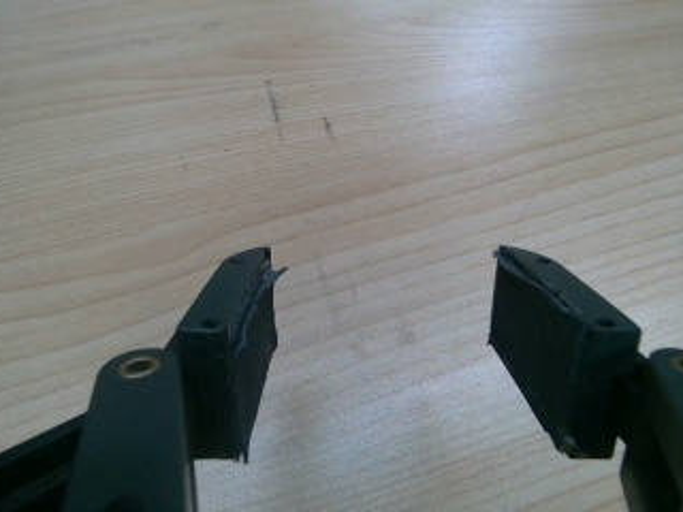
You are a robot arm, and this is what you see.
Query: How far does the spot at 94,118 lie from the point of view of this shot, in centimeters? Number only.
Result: 21.0
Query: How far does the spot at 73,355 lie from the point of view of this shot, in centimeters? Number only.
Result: 15.1
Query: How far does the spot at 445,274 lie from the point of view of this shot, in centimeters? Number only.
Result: 16.6
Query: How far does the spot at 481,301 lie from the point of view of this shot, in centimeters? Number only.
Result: 16.0
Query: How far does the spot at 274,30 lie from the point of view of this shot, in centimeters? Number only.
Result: 24.4
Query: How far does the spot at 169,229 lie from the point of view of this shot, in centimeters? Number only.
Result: 17.7
